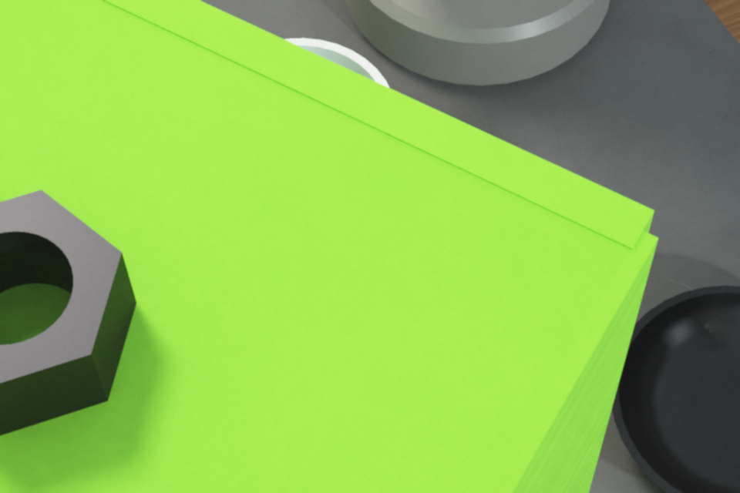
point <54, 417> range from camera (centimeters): 31
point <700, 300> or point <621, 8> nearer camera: point <700, 300>
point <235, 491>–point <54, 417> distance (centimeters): 4
